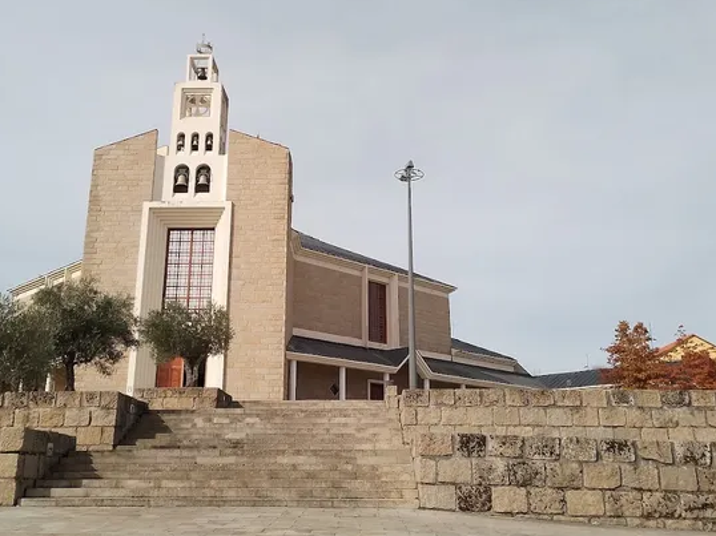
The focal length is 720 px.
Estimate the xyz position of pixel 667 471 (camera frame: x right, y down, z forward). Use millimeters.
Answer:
(4873, 3195, 11736)

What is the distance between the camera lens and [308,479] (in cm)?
1294

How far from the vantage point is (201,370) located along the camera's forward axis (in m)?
25.6

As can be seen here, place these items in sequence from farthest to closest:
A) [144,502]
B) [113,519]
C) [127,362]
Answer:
[127,362]
[144,502]
[113,519]

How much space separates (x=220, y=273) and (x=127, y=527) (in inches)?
710

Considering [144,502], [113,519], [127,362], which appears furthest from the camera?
[127,362]

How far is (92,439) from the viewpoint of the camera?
47.5ft

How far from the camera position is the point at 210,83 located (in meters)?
29.1

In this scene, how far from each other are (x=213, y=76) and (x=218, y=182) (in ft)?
16.4

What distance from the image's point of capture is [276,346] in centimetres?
2622

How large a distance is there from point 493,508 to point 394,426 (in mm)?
4656

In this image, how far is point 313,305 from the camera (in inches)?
1239

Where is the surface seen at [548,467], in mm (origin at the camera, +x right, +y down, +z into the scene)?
(3030, 3162, 11776)

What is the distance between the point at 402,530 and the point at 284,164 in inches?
794

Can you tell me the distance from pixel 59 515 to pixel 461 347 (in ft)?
100

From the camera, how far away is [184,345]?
2141 cm

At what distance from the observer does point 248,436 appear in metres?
15.4

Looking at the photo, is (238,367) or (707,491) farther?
(238,367)

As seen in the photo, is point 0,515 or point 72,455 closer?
point 0,515

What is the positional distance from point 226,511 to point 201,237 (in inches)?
710

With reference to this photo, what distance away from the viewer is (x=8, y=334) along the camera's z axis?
1780 centimetres

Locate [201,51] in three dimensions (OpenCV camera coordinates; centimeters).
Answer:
(-671, -930, 3000)
